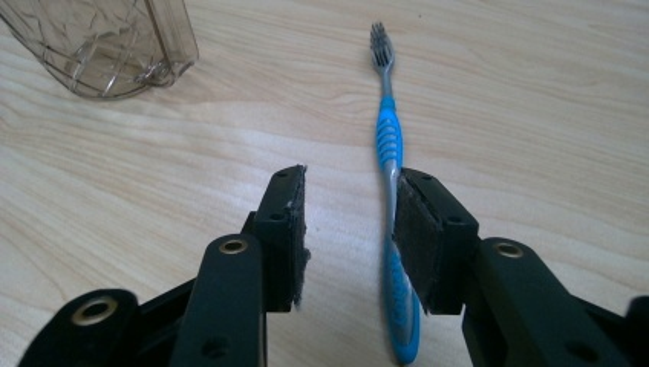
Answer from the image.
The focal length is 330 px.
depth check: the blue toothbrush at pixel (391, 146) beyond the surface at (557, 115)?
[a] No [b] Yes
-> a
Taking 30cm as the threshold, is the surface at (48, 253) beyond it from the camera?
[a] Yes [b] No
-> b
